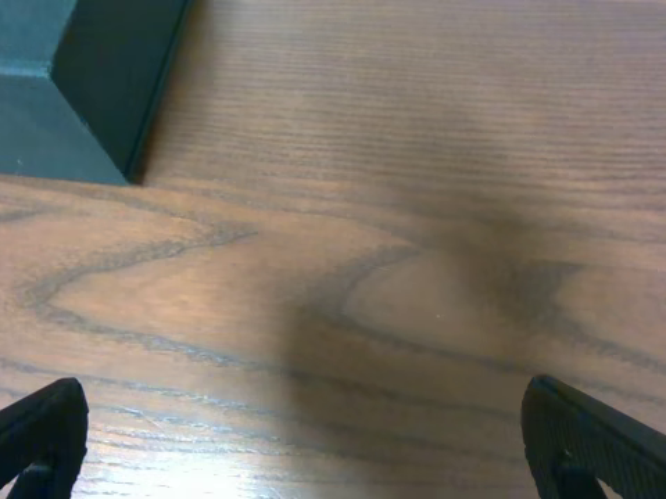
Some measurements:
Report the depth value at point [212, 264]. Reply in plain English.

The z-distance from the camera to point [212, 264] is 214 mm.

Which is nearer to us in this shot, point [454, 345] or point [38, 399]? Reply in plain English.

Between point [454, 345] and point [38, 399], the one more in the foreground is point [38, 399].

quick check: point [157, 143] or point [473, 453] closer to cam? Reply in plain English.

Out of point [157, 143] and point [473, 453], closest to the camera is point [473, 453].

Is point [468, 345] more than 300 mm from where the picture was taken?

no

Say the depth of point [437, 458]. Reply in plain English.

The distance between the lens and point [437, 458] is 187 mm.

